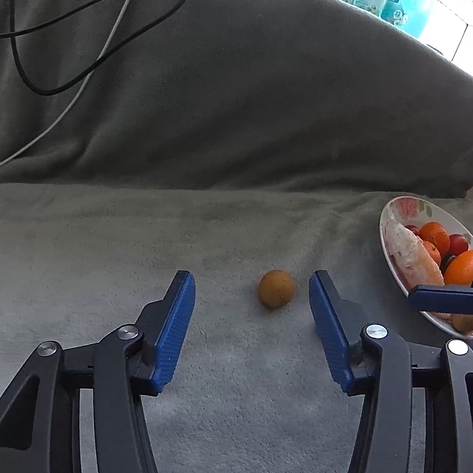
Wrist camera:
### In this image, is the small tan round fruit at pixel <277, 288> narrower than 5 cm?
yep

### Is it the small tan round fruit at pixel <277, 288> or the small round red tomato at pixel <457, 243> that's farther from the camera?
small round red tomato

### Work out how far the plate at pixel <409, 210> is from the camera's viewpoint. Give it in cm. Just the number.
29.1

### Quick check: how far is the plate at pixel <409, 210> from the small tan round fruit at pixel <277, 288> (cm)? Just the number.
19.8

